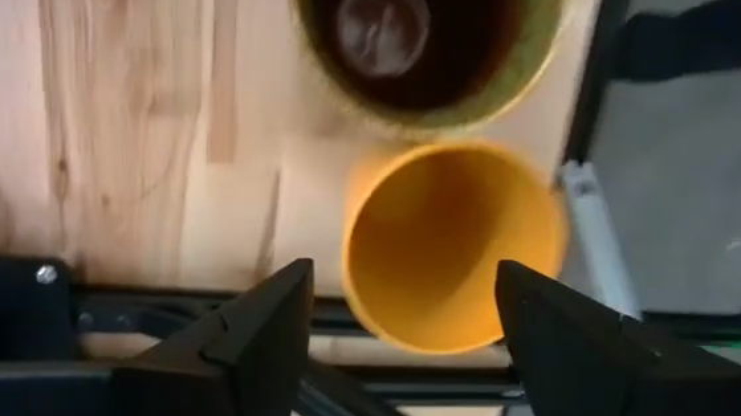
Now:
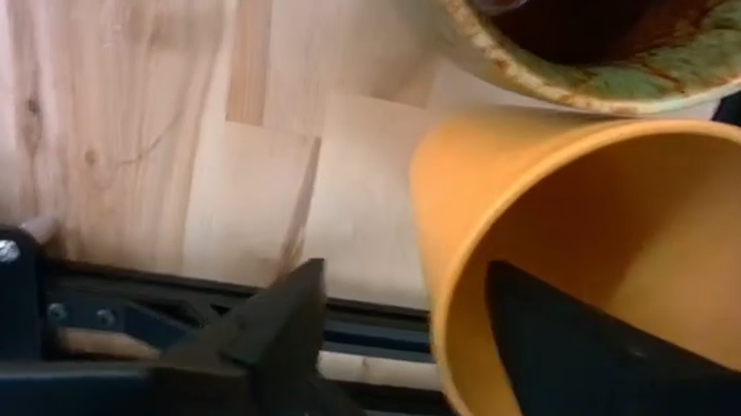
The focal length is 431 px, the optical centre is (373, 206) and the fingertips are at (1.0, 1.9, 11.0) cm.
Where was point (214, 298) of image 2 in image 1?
[207, 301]
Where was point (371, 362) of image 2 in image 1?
[339, 339]
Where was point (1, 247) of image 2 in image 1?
[44, 272]
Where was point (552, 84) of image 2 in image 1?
[392, 123]
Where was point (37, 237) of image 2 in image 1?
[69, 263]
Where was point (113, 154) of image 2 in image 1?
[122, 196]
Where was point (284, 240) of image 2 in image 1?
[257, 255]
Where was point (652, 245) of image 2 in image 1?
[491, 239]
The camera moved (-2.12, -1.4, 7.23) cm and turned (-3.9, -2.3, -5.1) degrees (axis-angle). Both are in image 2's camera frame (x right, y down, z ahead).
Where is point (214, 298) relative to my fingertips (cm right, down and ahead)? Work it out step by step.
In image 1: (207, 301)
Lens distortion: small
Corrected for the turn = (207, 301) rotated by (3.9, 2.3, 5.1) degrees = (222, 256)
Disparity in y = 256 − 298 = -42 px
Pixels from centre = 256 − 206 = 50 px
Depth = (focal length × move down − pixels from centre × move ahead) ÷ disparity = (431 × (-1.4) − 50 × 7.23) ÷ (-42) = (-603.4 − 361.5) ÷ (-42) = -964.9 ÷ (-42) = 23.0 cm
Right of the camera = (x − centre x) × depth ÷ focal length = (214 − 373) × 23.0 ÷ 431 = -8.5 cm
Down from the camera = (y − centre y) × depth ÷ focal length = (298 − 206) × 23.0 ÷ 431 = 4.9 cm
Offset = (right, down, depth) − fingertips = (-8.5, 4.9, 23.0) − (1.0, 1.9, 11.0) = (-9.5, 3.0, 12.0) cm
Would the fingertips close on that exact spot? no
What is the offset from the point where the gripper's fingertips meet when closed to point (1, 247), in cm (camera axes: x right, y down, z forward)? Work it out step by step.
In image 1: (44, 272)
Lens distortion: small
Corrected for the turn = (44, 272) rotated by (3.9, 2.3, 5.1) degrees = (69, 213)
Disparity in x = 69 − 1 = 68 px
Pixels from centre = 69 − 373 = -304 px
Depth = (focal length × move right − pixels from centre × move ahead) ÷ disparity = (431 × (-2.12) − (-304) × 7.23) ÷ 68 = (-913.72 − (-2197.92)) ÷ 68 = 1284.2 ÷ 68 = 18.9 cm
Right of the camera ≈ -16.5 cm
Down from the camera ≈ 1.8 cm
Offset = (right, down, depth) − fingertips = (-16.5, 1.8, 18.9) − (1.0, 1.9, 11.0) = (-17.5, -0.1, 7.9) cm
Would the fingertips close on that exact spot? no
